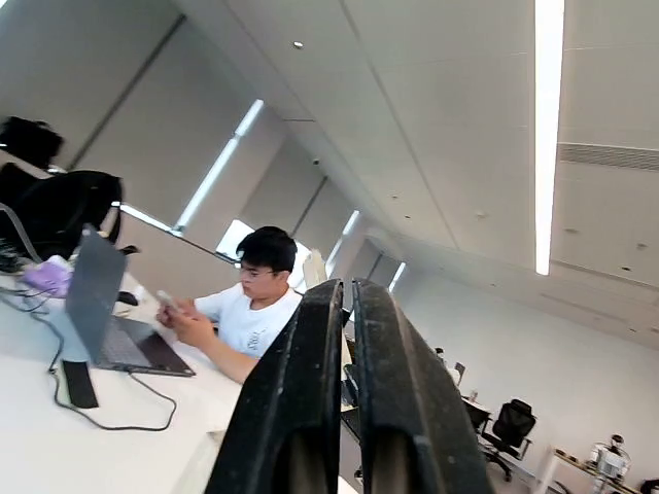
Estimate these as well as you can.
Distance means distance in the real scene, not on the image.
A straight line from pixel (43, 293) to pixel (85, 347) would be 300 mm long.
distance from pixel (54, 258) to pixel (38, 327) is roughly 328 mm
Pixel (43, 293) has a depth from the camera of 839 mm.
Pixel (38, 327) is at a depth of 682 mm.
